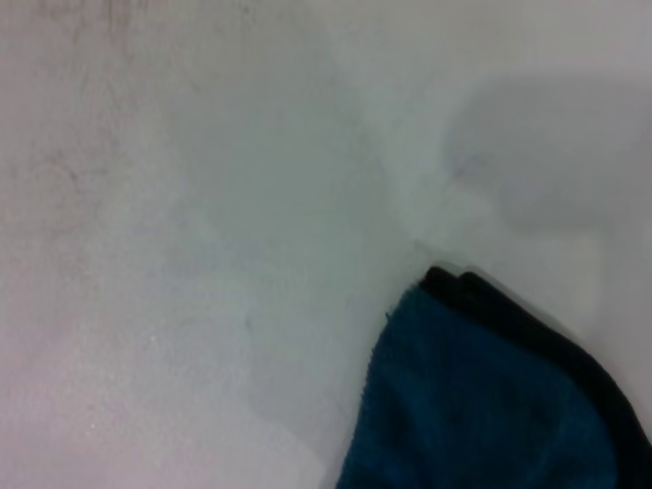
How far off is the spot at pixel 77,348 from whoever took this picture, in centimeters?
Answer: 21.7 cm
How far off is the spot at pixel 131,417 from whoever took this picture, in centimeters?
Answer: 22.1 cm
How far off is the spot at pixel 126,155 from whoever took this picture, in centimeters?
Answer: 21.5 cm
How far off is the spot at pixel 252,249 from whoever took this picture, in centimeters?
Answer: 22.3 cm
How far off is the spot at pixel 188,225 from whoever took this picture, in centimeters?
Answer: 21.9 cm
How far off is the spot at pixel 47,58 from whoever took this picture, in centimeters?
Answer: 21.0 cm
